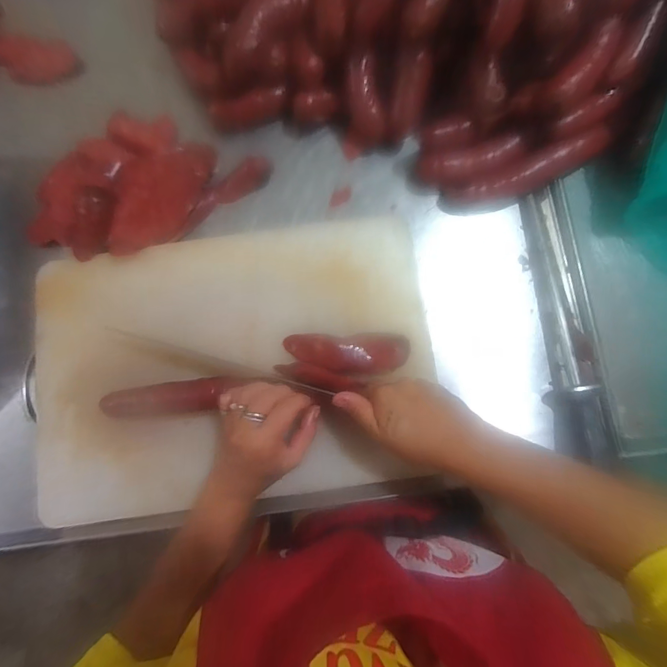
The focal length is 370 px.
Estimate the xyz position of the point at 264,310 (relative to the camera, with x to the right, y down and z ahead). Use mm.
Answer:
(-80, -27, 430)

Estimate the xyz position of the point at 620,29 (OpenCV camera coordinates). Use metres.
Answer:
(0.287, -0.304, 0.374)

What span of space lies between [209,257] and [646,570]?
0.476 metres

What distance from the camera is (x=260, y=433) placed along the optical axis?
0.329 meters

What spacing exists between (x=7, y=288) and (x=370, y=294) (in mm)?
467

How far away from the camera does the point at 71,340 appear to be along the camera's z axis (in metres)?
0.420

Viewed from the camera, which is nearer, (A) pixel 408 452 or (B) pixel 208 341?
(A) pixel 408 452

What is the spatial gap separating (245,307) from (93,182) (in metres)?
0.228

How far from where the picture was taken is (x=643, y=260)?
1.479ft

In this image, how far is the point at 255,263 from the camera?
44.6 cm

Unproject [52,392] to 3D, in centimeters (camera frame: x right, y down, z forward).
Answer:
(-31.3, 6.6, 41.6)

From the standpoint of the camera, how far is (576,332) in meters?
0.432

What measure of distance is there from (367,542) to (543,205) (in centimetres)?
42.3

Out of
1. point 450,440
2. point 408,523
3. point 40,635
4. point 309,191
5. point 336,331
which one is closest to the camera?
point 450,440

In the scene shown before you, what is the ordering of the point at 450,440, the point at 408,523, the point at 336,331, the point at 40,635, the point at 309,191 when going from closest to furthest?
the point at 450,440, the point at 408,523, the point at 336,331, the point at 309,191, the point at 40,635

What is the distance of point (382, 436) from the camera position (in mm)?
330

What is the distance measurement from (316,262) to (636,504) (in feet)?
1.168

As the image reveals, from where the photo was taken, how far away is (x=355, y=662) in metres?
0.193

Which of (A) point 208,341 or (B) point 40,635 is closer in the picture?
(A) point 208,341

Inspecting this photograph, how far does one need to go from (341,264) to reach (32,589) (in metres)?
1.693

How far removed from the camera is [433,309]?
20.35 inches

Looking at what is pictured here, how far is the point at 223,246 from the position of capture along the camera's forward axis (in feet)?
1.502

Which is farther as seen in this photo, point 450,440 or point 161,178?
point 161,178
